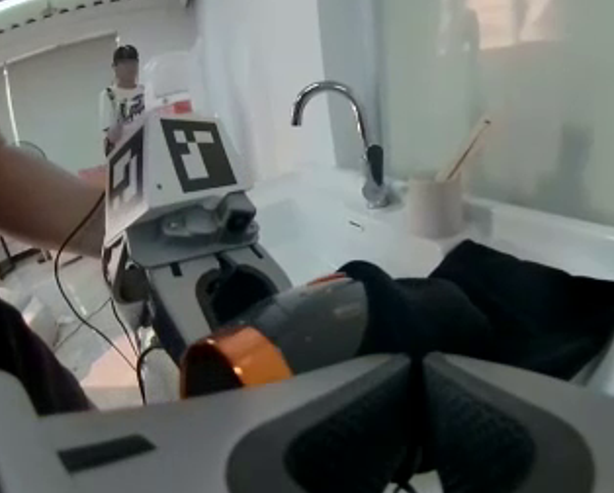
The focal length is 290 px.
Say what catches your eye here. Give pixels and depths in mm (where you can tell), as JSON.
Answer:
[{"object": "bag", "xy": [534, 308], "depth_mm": 240}, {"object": "dryer", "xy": [278, 327]}]

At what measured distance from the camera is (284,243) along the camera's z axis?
82.8 cm

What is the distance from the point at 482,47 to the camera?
16.20 inches

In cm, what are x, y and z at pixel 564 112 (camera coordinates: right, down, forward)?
(40.4, -21.7, 32.3)

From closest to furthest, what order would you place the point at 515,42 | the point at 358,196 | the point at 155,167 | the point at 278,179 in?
the point at 155,167, the point at 515,42, the point at 358,196, the point at 278,179

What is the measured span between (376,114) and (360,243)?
0.42 m

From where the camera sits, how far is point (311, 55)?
0.74 metres

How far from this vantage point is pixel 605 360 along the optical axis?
0.16m

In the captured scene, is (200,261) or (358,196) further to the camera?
(358,196)

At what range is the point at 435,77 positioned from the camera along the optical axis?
54.0 cm

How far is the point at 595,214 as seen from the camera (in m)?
0.33

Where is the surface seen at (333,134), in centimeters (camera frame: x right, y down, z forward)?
(6.1, -30.5, 77.7)

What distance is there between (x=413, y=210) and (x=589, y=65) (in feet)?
1.23

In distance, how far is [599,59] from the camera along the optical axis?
0.776ft

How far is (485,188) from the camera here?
0.53 meters

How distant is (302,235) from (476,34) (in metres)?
0.65

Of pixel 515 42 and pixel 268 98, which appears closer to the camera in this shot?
pixel 515 42

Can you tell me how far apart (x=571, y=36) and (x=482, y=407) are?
542 mm
